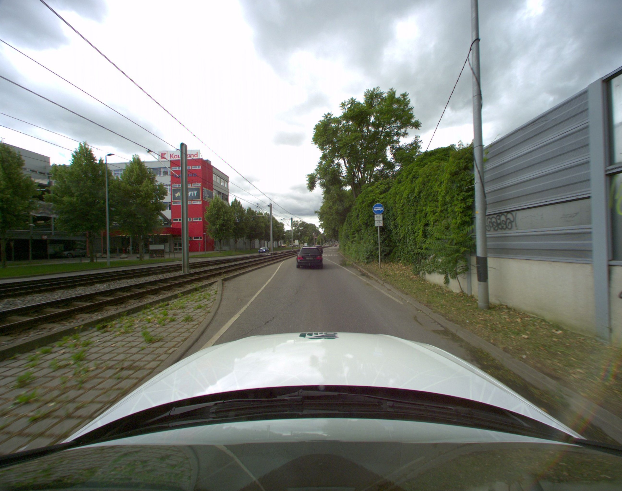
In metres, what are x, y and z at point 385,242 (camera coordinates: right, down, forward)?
(4.17, -0.13, 13.89)

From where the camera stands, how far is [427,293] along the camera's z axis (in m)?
6.44

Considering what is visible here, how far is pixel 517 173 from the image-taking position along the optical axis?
449cm

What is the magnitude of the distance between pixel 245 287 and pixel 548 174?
848 cm

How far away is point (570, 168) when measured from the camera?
3565 millimetres

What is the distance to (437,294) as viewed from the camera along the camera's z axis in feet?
20.7

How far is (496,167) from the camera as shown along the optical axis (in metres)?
5.02

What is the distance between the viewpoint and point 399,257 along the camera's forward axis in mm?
12503

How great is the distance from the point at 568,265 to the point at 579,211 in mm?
830

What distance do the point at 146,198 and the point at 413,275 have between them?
1243 inches

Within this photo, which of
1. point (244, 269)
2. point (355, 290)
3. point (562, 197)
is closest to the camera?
point (562, 197)

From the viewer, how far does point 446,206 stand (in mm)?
6492

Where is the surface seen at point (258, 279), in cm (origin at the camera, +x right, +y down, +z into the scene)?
(-252, 158, 1036)

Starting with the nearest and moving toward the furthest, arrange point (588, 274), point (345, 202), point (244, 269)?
point (588, 274)
point (244, 269)
point (345, 202)

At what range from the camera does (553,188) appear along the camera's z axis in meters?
3.83

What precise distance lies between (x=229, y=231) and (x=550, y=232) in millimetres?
50861

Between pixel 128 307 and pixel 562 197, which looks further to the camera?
pixel 128 307

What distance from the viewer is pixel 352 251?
2221cm

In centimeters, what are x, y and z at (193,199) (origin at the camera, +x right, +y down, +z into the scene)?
(-2922, -1053, 5584)

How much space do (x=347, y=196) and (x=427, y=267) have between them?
89.7 ft

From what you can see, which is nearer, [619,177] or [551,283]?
[619,177]

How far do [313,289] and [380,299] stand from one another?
262cm

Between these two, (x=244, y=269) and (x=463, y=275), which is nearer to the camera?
(x=463, y=275)
